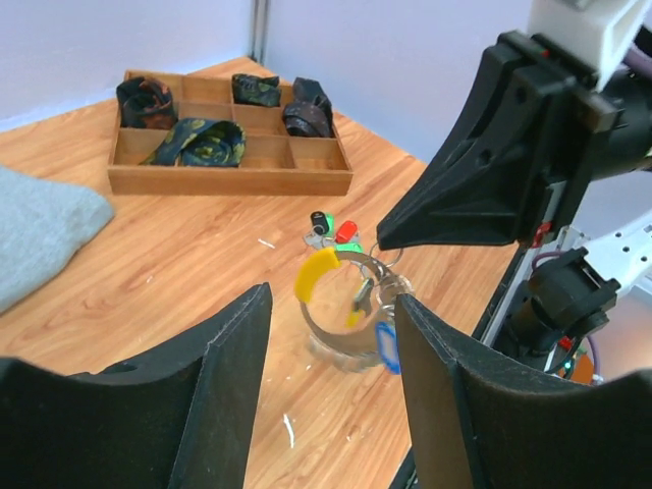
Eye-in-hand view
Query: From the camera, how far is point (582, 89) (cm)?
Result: 17.2
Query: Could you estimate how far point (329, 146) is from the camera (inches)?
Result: 26.6
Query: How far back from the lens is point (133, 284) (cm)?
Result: 46.8
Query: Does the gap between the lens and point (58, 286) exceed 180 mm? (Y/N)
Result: Y.
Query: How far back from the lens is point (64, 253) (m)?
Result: 0.452
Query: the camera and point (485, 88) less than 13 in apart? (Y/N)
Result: Y.
